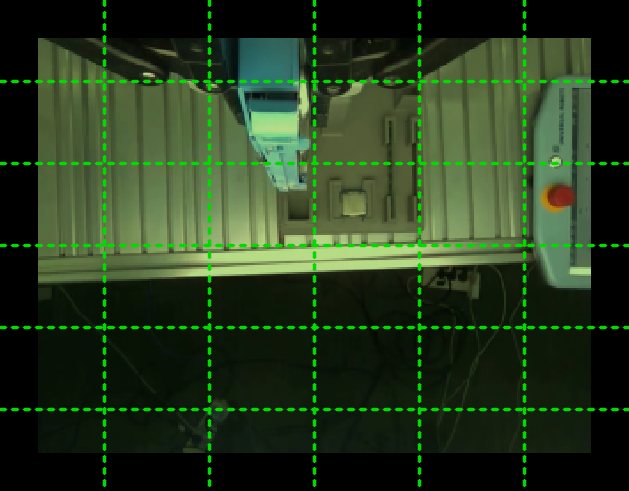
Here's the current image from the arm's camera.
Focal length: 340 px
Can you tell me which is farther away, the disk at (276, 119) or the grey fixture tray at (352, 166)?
In this photo, of the disk at (276, 119) and the grey fixture tray at (352, 166), the more distant one is the grey fixture tray.

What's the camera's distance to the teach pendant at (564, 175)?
The distance from the camera to the teach pendant at (564, 175) comes out to 467 mm.

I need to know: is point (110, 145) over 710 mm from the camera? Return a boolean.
false

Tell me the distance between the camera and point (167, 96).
Measured from the camera, point (167, 96) is 498 mm away.

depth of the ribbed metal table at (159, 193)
Along the camera's viewing axis, the ribbed metal table at (159, 193) is 498 mm out.

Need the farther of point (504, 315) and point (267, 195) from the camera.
Between point (504, 315) and point (267, 195), the one lying at greater depth is point (504, 315).

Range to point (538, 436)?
The camera is separated from point (538, 436) by 1342 mm.

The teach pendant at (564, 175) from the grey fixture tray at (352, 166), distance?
The distance of the teach pendant at (564, 175) from the grey fixture tray at (352, 166) is about 292 mm.

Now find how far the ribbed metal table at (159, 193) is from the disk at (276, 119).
A straight line from the disk at (276, 119) to the ribbed metal table at (159, 193) would be 432 mm long.

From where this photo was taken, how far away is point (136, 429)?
The picture puts point (136, 429) at a depth of 1316 mm.

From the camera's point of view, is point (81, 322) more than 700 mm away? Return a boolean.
true

